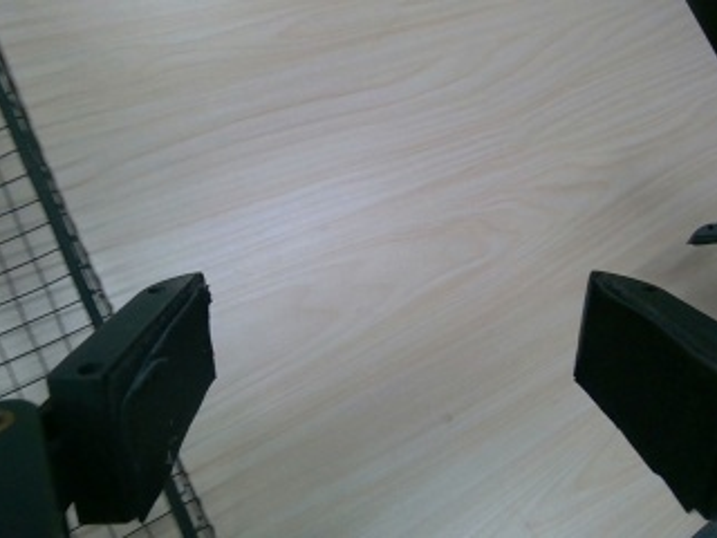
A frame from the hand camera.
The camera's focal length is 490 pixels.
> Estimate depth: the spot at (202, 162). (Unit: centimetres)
28.6
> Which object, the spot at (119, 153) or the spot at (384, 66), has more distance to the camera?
spot at (384, 66)
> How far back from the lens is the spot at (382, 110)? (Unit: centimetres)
32.9
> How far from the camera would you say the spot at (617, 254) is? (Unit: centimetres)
36.0
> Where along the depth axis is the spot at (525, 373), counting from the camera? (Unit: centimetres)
31.9
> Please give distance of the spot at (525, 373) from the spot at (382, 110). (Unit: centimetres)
19.8
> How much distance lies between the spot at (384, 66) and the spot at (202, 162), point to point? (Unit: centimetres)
14.4
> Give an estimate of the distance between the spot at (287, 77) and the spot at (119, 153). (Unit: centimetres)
11.5
